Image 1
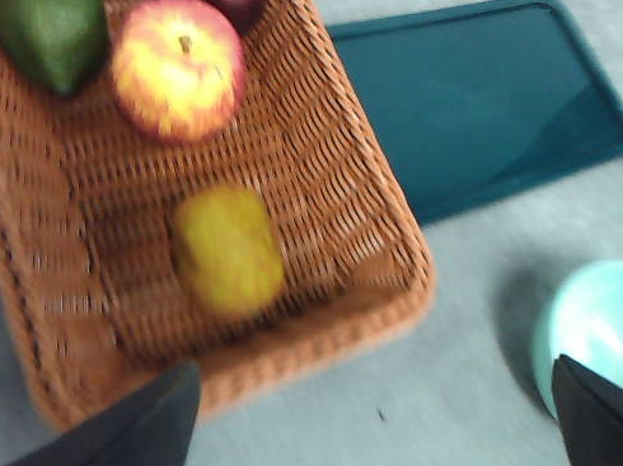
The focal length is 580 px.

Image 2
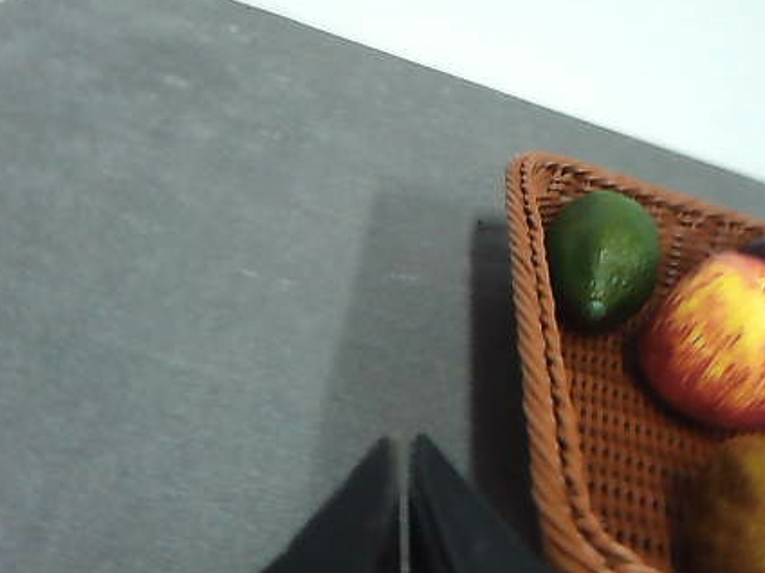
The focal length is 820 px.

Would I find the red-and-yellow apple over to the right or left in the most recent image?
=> Right
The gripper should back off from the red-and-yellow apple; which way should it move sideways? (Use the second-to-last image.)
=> Right
